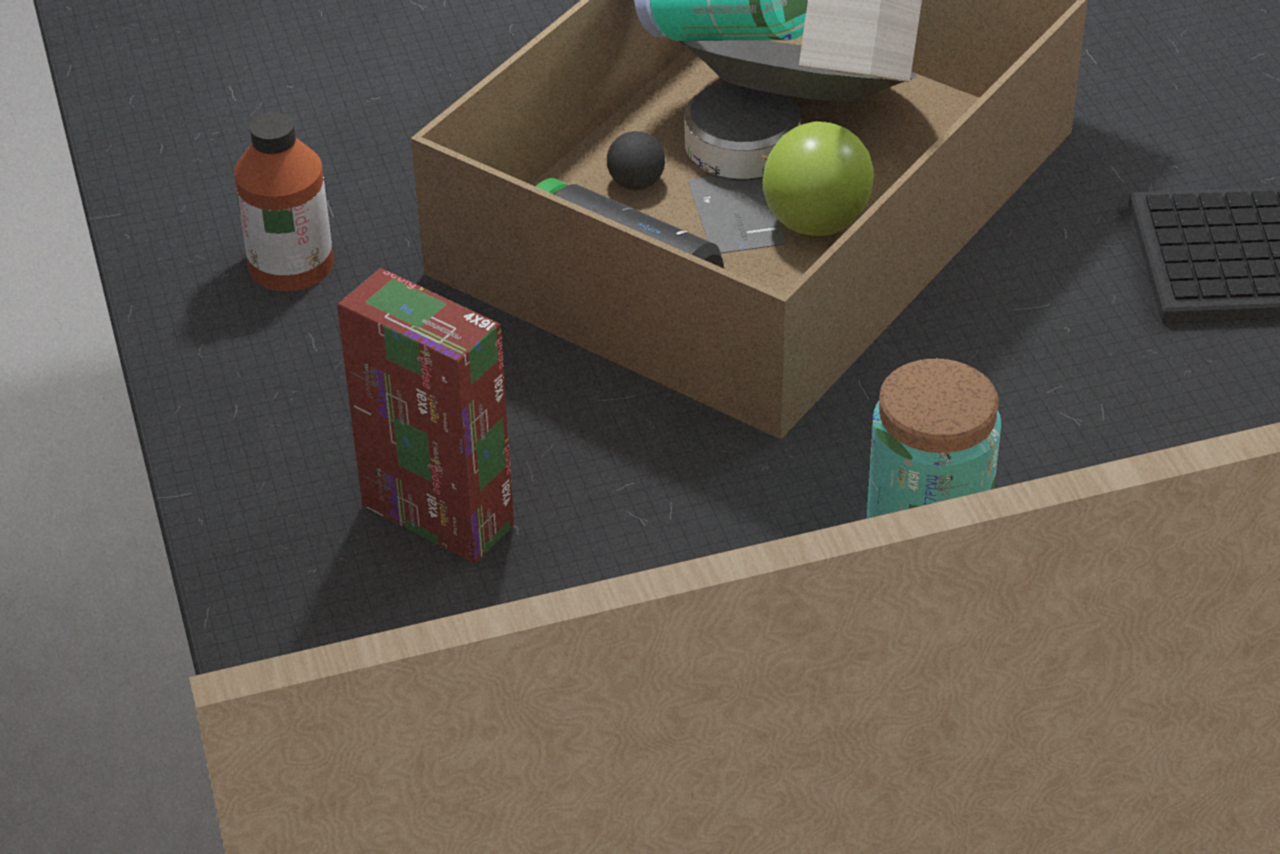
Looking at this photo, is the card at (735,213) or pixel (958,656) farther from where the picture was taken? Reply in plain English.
The card at (735,213), I'd say.
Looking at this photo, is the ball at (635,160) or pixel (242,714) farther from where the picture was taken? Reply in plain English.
The ball at (635,160), I'd say.
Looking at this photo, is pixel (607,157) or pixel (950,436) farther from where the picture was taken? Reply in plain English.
Pixel (607,157), I'd say.
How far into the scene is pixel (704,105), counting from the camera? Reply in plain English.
1.9 meters.
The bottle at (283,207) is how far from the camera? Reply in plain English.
The depth is 1.8 meters.
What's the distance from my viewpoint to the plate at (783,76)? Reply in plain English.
Around 1.9 meters.
